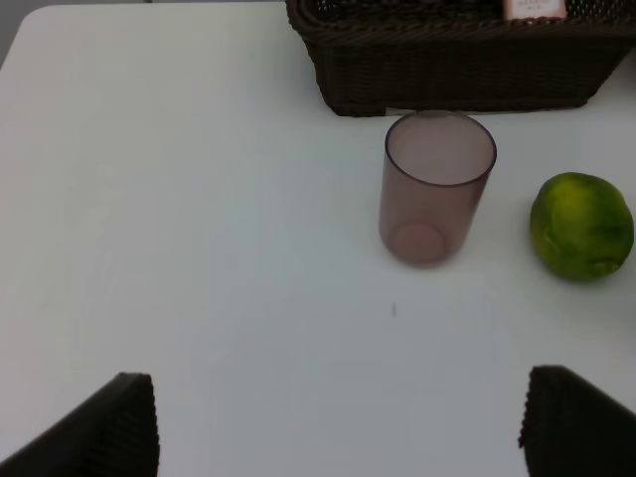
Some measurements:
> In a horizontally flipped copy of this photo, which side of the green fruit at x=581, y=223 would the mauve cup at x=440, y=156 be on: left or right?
Right
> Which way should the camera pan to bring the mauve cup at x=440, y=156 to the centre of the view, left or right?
Right
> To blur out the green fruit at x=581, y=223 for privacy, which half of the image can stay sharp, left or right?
Left
